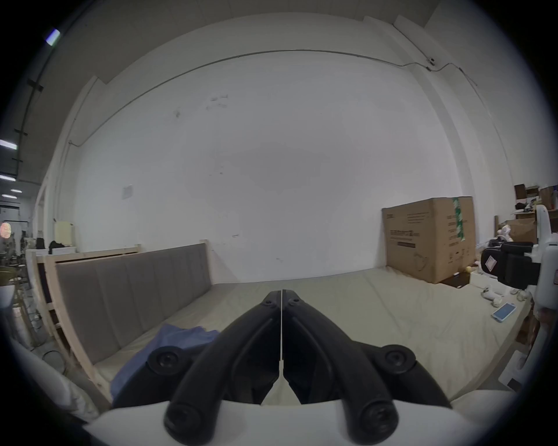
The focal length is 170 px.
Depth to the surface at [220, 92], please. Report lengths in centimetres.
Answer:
approx. 136.9cm
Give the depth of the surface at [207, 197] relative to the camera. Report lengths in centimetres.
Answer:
approx. 133.6cm
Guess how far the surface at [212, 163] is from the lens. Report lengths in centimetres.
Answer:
approx. 134.4cm
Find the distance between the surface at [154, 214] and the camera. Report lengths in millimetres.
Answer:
approx. 1359mm
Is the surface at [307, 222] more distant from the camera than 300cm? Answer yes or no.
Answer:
no
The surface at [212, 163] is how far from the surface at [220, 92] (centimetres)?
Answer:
approx. 90.5cm
